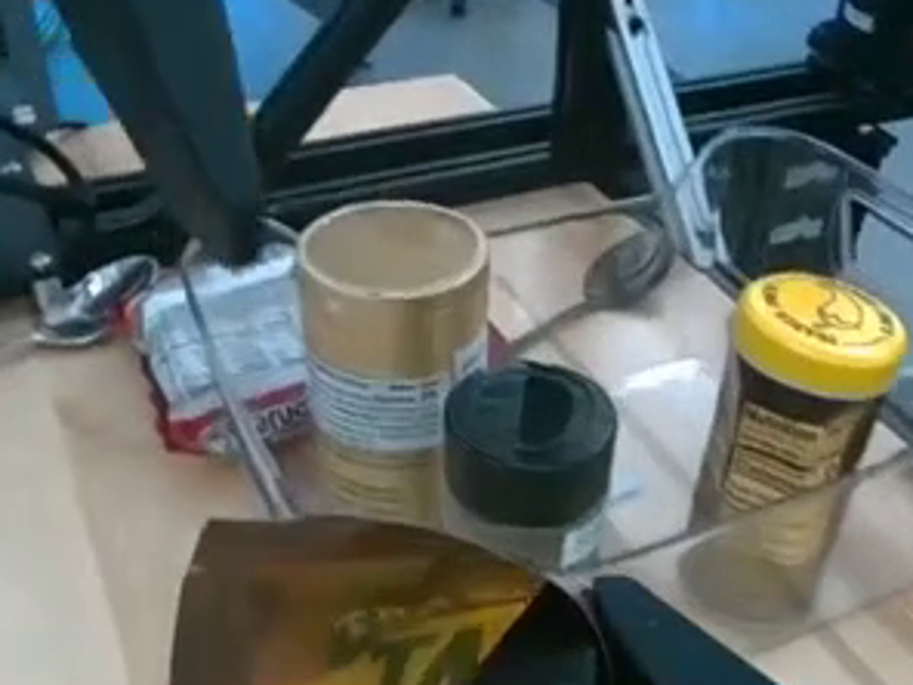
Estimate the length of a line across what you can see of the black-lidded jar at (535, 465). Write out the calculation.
True span ≈ 4.1 cm
Endpoints: (445, 465), (609, 465)
Apparent span = 609 − 445 = 164 px
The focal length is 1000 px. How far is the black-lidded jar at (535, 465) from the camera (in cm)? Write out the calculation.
Depth = focal length × true span ÷ apparent span = 1000 × 4.1 ÷ 164 = 25.0 cm
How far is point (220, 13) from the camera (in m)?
0.103
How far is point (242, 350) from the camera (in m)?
0.372
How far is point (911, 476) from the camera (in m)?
0.304
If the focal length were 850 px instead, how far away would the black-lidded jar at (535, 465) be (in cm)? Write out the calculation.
Depth = focal length × true span ÷ apparent span = 850 × 4.1 ÷ 164 = 21.2 cm
